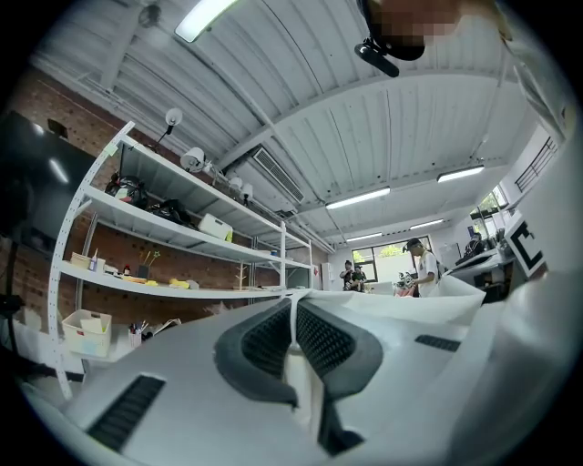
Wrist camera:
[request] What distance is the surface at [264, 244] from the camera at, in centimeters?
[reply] approx. 246.0 centimeters
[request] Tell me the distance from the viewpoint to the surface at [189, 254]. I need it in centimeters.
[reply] approx. 133.4 centimeters
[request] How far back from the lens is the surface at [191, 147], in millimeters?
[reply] approx. 1561 millimeters
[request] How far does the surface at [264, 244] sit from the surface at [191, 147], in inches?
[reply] approx. 77.7 inches
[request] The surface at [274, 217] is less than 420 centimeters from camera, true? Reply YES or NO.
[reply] YES
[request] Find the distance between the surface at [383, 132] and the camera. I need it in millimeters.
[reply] approx. 1433 millimeters
